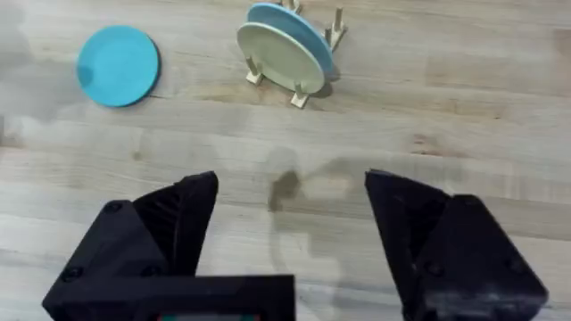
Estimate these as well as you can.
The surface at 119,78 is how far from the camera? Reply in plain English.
Roughly 45.0 centimeters.
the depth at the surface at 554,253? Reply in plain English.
40.5 centimeters or so.
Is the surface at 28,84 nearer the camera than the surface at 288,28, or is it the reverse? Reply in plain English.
The surface at 288,28 is the nearer one.
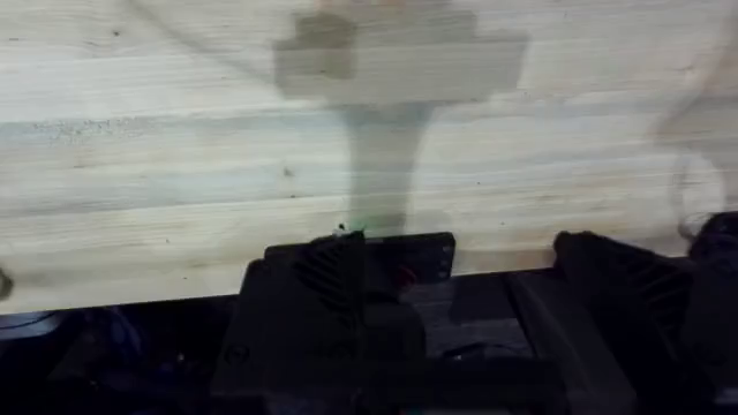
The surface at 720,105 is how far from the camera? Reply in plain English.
Roughly 38.1 centimeters.
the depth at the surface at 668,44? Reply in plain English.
33.9 centimeters or so.
